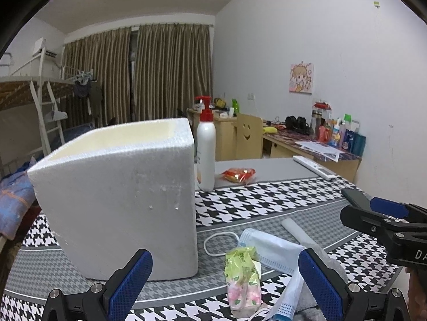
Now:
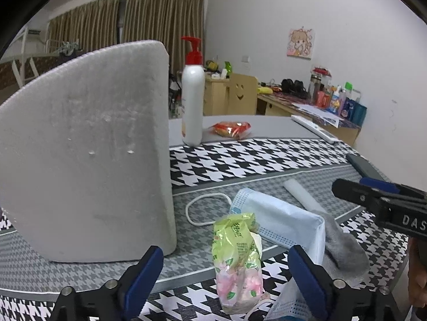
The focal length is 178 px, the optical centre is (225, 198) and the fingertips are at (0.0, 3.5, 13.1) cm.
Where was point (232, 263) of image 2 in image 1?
[238, 279]
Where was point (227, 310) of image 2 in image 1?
[235, 314]
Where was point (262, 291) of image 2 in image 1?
[261, 302]
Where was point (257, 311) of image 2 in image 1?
[257, 316]
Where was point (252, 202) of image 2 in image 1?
[253, 238]
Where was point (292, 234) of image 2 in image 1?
[284, 261]
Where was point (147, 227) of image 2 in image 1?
[181, 256]
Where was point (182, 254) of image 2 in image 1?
[202, 276]
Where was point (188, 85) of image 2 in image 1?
[202, 140]
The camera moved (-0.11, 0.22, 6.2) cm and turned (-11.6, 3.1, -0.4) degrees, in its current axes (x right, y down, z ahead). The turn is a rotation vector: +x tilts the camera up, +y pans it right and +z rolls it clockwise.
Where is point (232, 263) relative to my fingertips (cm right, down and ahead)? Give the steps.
In image 1: (238, 279)
Lens distortion: too large to triangulate
Depth by eye ≈ 11.5 cm
Right of the camera ≈ 0.5 cm
Down from the camera ≈ 4.4 cm
Offset = (right, down, depth) − fingertips = (0.5, 4.4, 11.5) − (0.0, 3.5, 13.1) = (0.5, 0.9, -1.6) cm
Would closing now pinch that exact spot? yes
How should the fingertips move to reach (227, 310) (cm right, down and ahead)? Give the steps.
In image 1: (235, 314)
Lens distortion: too large to triangulate
Depth by eye ≈ 11.2 cm
Right of the camera ≈ 0.2 cm
Down from the camera ≈ 8.3 cm
Offset = (right, down, depth) − fingertips = (0.2, 8.3, 11.2) − (0.0, 3.5, 13.1) = (0.2, 4.8, -1.9) cm
Would closing now pinch that exact spot? no
